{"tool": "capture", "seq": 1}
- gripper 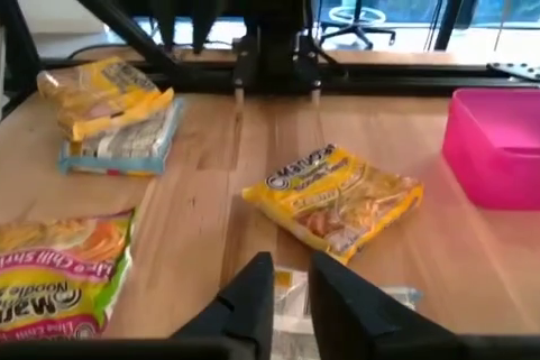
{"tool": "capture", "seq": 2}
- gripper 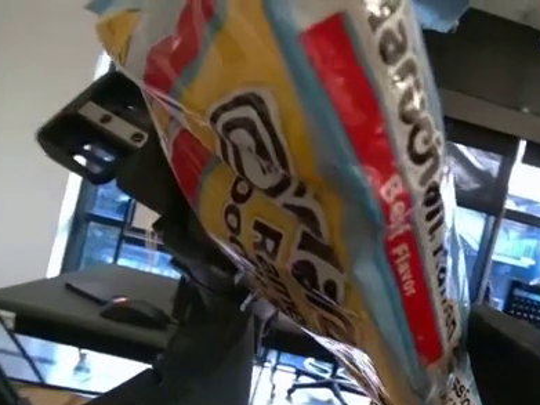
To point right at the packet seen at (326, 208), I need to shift 0.010 meters to the left and 0.037 meters up.
